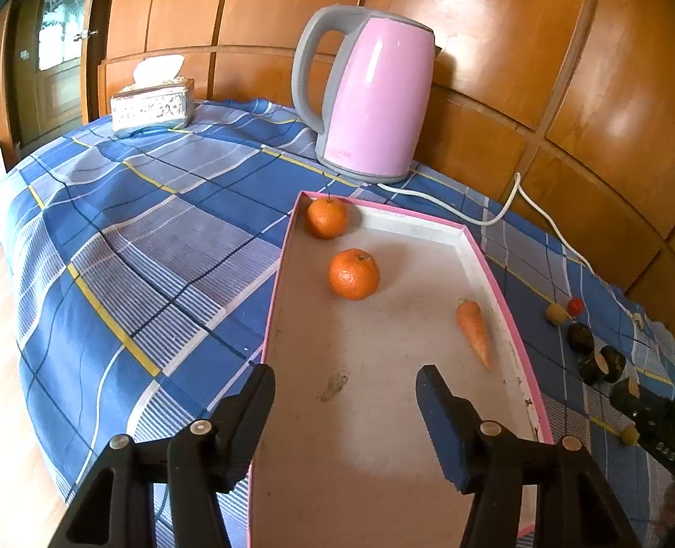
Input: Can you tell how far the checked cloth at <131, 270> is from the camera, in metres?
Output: 0.210
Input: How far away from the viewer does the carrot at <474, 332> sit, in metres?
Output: 0.218
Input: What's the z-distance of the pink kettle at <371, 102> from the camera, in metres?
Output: 0.325
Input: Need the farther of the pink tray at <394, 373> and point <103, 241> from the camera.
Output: point <103, 241>
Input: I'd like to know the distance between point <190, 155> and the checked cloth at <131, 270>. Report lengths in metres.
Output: 0.259
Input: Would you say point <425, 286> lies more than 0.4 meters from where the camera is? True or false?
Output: False
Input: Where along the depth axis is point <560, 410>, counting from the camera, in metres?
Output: 0.196
